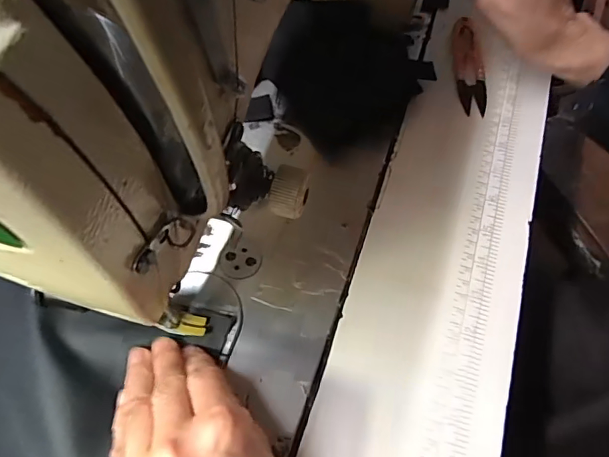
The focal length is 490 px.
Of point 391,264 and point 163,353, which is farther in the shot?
point 391,264

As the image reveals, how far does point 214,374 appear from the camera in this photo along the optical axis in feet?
0.843

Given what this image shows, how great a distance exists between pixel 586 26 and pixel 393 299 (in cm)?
24.6

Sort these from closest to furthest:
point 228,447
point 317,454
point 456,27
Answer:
1. point 228,447
2. point 317,454
3. point 456,27

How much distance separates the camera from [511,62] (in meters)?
0.390

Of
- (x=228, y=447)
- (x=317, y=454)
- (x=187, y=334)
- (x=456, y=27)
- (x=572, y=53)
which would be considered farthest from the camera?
(x=456, y=27)

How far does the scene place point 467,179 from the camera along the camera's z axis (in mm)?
348

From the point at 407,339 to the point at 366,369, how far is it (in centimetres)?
3.2

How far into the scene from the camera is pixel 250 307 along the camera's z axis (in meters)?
0.313

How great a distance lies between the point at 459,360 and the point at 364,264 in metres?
0.085

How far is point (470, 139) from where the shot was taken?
364 millimetres

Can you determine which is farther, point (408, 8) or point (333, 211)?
point (408, 8)

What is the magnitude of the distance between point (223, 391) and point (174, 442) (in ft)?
0.104

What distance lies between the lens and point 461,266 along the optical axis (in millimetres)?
317

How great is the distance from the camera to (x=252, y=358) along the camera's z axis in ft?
0.979

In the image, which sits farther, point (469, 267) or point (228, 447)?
point (469, 267)

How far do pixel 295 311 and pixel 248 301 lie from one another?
0.099 ft

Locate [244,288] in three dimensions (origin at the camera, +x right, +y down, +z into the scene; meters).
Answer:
(-0.037, 0.038, 0.318)

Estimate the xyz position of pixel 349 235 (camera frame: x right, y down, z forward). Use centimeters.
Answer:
(3.2, 0.5, 33.3)

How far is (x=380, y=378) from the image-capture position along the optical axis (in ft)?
0.947

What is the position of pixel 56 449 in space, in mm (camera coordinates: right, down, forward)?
(-125, 113, 267)

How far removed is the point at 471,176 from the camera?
349mm
